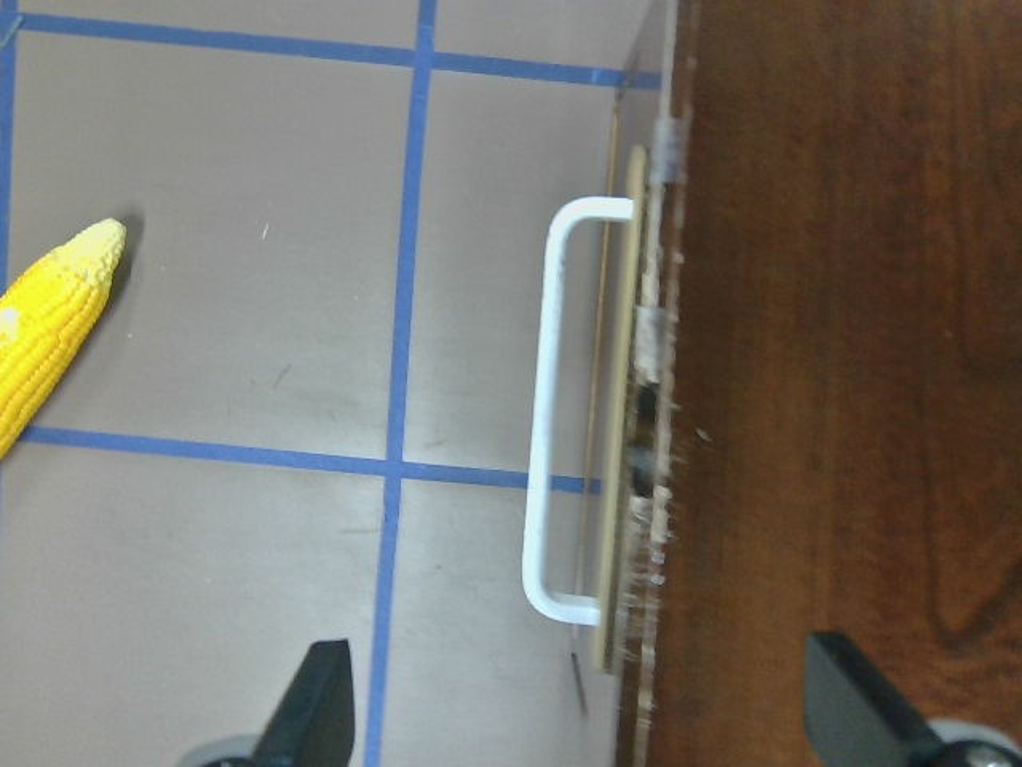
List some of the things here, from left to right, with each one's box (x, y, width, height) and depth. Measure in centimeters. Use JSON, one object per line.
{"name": "yellow corn cob", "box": [0, 219, 125, 240], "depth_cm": 40.0}
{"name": "brown wooden cabinet", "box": [648, 0, 374, 767], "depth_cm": 22.9}

